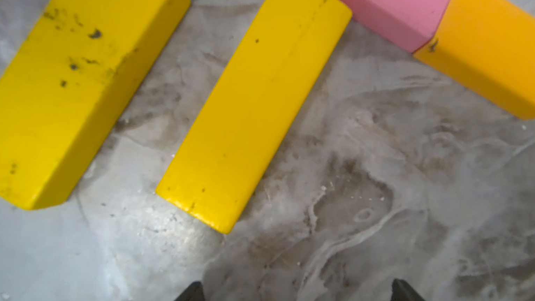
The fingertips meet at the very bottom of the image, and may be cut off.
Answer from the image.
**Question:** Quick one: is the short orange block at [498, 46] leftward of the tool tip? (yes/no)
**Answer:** no

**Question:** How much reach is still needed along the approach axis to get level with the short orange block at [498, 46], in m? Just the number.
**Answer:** 0.039

